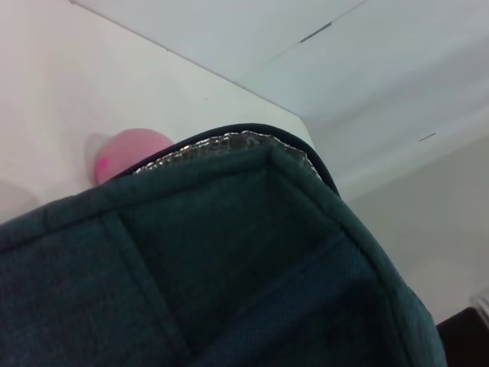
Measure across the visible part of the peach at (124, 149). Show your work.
Physical size ≈ 5.0 cm
Edge pixels: (94, 167), (157, 132)
Apparent size = √((157 - 94)² + (167 - 132)²) = 72 px
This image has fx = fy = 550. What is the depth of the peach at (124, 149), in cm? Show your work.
Distance = focal length · physical size / apparent size = 550 · 5.0 / 72 = 38.2 cm
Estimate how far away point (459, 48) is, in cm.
87.8
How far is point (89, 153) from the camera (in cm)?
40.5
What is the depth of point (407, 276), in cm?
175.5
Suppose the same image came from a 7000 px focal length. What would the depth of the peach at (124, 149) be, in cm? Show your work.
Distance = focal length · physical size / apparent size = 7000 · 5.0 / 72 = 486.1 cm
